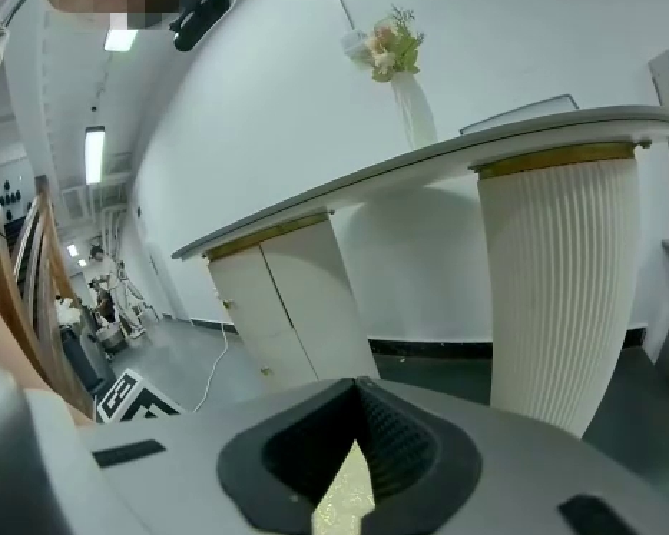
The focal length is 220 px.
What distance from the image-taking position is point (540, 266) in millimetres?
230

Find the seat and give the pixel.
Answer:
(344,528)

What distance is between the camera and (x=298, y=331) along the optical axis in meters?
0.547

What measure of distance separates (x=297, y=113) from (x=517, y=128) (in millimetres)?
943

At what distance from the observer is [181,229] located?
184.5 cm

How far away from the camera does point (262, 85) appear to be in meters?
0.881

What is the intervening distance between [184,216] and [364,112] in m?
1.762

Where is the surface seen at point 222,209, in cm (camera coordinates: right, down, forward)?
(-73.9, -38.3, 135.1)

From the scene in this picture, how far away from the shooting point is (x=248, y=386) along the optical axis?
116.7cm

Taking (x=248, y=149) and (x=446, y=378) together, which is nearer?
(x=446, y=378)

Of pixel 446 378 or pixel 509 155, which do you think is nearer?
pixel 509 155

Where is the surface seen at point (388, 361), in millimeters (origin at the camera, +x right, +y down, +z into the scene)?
(257, 453, 970)

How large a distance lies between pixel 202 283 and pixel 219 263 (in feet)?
5.665

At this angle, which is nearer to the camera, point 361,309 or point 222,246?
point 222,246

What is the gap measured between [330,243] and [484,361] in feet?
2.616

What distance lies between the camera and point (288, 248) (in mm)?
514

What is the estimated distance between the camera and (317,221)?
22.55 inches

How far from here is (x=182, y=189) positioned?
1606 mm
